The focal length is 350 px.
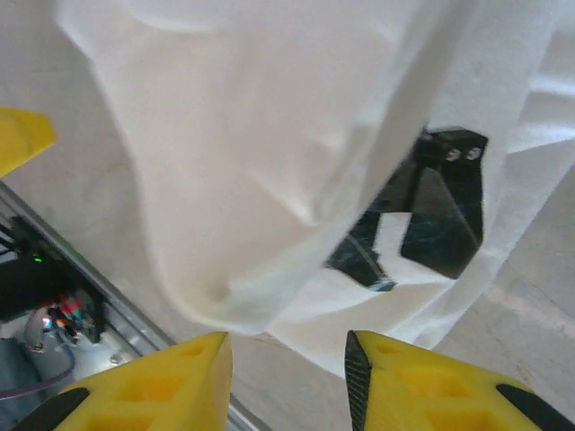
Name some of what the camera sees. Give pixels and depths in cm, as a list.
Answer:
- shirt (270, 162): 16.9 cm

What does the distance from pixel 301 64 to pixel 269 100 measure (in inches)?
0.89

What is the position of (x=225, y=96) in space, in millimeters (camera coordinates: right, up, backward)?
(-30, 62, -180)

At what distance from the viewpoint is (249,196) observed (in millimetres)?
180

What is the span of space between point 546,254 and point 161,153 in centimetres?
20.6

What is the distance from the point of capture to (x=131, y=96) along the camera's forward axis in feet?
0.752

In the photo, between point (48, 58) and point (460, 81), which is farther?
point (48, 58)

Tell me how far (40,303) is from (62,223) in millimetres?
94

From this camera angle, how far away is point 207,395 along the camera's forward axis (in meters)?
0.071

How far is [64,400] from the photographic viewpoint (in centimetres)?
6.1

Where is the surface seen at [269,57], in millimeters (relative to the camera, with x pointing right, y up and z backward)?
(-6, 71, -157)

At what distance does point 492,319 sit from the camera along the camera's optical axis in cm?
13.2

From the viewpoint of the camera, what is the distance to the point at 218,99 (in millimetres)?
183

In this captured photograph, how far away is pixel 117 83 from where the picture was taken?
0.235m

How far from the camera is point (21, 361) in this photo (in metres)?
0.500

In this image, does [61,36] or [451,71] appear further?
[61,36]

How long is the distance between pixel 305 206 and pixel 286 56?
0.065 metres
